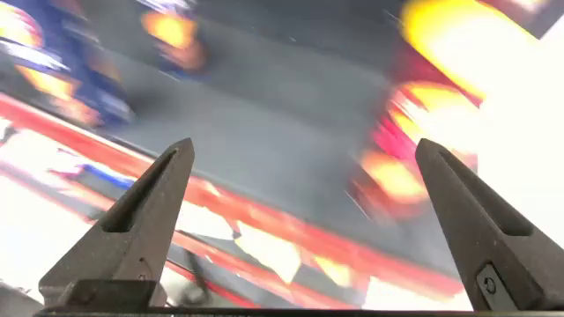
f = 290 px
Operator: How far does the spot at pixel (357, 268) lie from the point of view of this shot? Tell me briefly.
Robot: The camera is 12.5 in from the spot at pixel (357, 268).
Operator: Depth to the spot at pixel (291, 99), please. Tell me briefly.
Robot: The depth is 16.4 in.
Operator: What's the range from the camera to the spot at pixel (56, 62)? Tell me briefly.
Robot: 12.0 in.
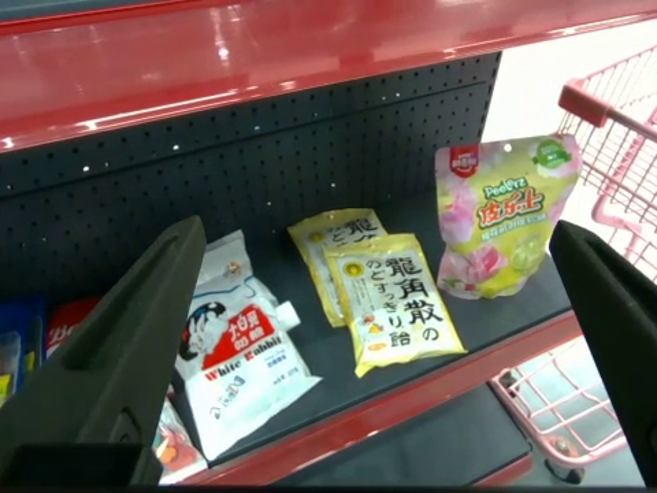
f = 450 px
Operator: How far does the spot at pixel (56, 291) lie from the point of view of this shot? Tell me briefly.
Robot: The camera is 23.3 in from the spot at pixel (56, 291).
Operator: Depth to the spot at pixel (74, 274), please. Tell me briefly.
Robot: The depth is 23.2 in.
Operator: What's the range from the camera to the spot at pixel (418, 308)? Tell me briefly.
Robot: 21.6 in.
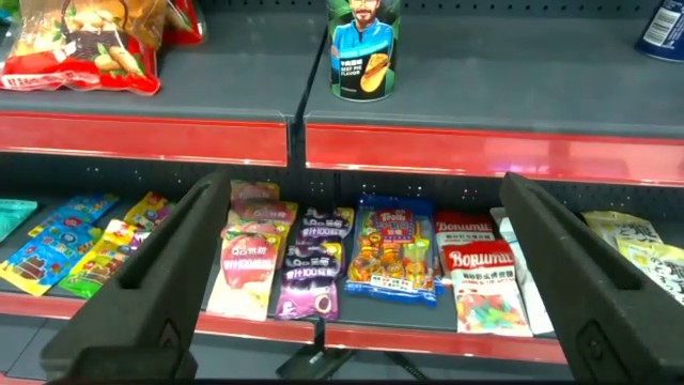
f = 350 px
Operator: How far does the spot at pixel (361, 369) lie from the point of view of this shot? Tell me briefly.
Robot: The camera is 36.4 in from the spot at pixel (361, 369).
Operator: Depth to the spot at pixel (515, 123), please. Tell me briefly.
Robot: The depth is 12.0 in.
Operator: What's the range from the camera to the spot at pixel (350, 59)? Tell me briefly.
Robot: 12.3 in.
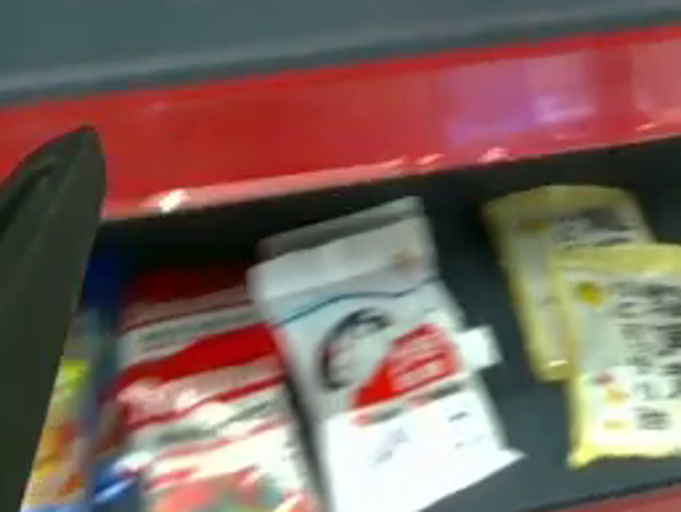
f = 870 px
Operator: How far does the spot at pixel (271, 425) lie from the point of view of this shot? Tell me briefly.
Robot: The camera is 24.8 in from the spot at pixel (271, 425).
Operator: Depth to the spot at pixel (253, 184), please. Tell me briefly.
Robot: The depth is 11.8 in.
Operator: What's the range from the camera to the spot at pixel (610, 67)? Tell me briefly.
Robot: 11.7 in.
